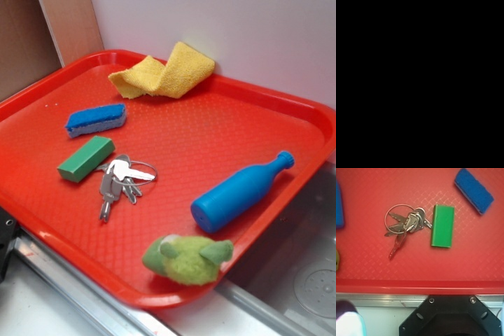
What's the as-the-crow-flies distance from the tray at (503,259) to the flat blue sponge at (474,190) in cm?
11.9 centimeters
depth from camera for the green block at (443,224)
In cm, please.
29.2 centimeters
I'd like the distance from the camera to the tray at (503,259). In cm, please.
29.8 centimeters
At what distance from the camera does the flat blue sponge at (474,190) appear in cm?
28.8 centimeters
How far does the camera sit from pixel (497,293) in cm?
28.5 centimeters
